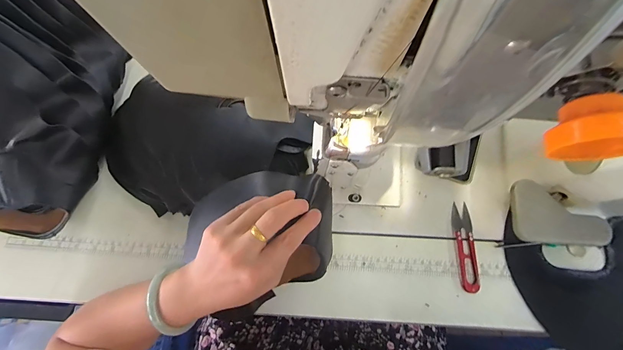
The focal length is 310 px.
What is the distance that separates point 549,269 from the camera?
40.9 cm

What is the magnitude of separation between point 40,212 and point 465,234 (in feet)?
1.85

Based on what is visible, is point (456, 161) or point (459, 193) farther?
point (459, 193)

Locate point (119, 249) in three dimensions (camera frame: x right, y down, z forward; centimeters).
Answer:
(-26.3, 10.2, 42.1)

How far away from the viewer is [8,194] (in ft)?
1.17

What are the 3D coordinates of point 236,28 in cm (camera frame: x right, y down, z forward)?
(-2.5, -4.9, 10.3)

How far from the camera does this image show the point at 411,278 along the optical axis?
16.07 inches

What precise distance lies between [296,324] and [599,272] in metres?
0.45

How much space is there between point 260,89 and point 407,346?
0.53 m

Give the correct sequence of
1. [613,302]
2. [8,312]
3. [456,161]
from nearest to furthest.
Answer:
[456,161] < [613,302] < [8,312]

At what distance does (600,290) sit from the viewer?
390 mm

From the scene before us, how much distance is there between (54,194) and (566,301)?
2.139 ft

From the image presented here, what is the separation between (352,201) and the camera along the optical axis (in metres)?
0.43

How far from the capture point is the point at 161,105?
1.292 feet

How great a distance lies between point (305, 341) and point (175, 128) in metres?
0.42

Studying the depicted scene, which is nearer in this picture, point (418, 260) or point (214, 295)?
point (214, 295)

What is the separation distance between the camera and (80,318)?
1.077 ft

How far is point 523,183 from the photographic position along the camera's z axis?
14.04 inches

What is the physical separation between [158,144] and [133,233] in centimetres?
13.7

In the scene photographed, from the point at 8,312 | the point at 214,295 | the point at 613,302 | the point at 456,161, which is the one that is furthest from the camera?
the point at 8,312

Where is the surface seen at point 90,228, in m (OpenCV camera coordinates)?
(-0.311, 0.076, 0.433)

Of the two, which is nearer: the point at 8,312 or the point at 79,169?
the point at 79,169

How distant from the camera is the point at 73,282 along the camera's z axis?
1.337ft
